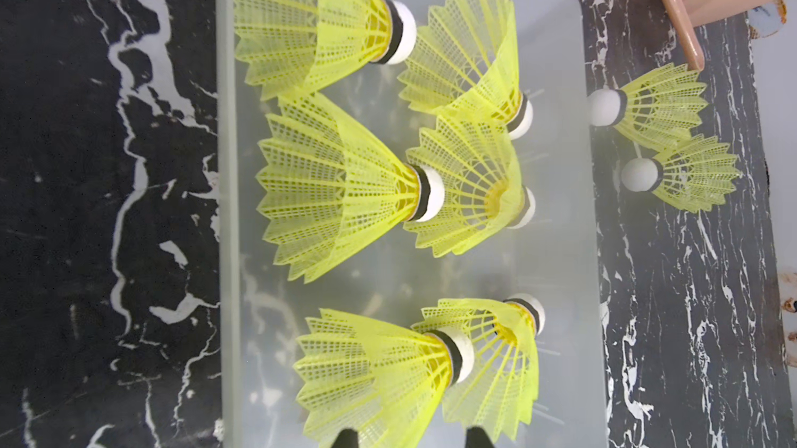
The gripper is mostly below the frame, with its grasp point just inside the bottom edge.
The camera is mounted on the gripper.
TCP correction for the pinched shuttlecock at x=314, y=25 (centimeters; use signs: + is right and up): -3.3, +9.6
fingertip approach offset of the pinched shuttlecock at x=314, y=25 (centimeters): 7.5
